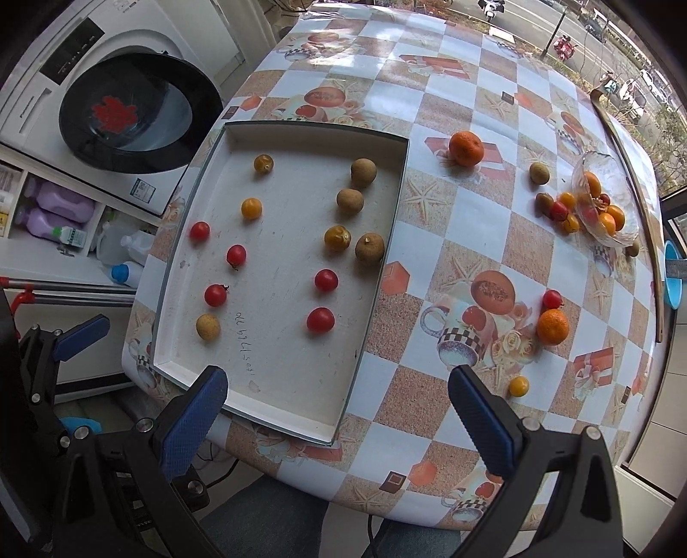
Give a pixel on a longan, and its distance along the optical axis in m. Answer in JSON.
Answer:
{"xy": [539, 173], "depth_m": 0.208}

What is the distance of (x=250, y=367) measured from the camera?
245mm

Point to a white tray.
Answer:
[387,223]

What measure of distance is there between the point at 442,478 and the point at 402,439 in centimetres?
7.3

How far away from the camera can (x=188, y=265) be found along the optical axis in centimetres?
26.4

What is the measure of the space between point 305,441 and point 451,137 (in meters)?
0.365

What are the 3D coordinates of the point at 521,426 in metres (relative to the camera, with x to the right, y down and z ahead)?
(0.059, 0.043, 0.062)

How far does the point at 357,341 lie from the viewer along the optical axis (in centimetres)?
23.8

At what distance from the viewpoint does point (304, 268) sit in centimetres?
24.6

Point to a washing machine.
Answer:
[129,116]

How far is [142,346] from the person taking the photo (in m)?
0.268

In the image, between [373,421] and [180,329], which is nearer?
[373,421]

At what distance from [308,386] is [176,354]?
160mm

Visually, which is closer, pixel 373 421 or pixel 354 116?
pixel 373 421

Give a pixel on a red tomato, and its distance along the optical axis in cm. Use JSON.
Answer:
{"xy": [552, 298], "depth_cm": 20.4}

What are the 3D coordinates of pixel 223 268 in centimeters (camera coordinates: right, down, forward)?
(-11.8, -2.5, 25.7)

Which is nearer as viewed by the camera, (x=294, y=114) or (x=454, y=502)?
(x=454, y=502)

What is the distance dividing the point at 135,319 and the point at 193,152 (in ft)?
1.941

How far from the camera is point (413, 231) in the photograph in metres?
0.241

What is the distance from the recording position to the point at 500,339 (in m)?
0.223

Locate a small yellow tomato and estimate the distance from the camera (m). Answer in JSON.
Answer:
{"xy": [518, 385], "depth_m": 0.202}

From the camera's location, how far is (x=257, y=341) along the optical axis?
0.246 metres
